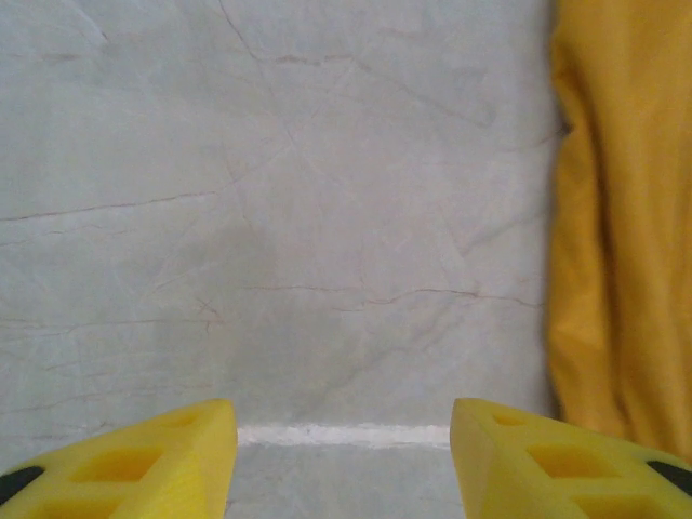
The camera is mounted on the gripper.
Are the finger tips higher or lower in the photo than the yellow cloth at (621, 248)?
lower
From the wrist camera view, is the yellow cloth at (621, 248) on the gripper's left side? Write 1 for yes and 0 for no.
0
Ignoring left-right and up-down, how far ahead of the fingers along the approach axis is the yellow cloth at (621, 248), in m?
0.083 metres
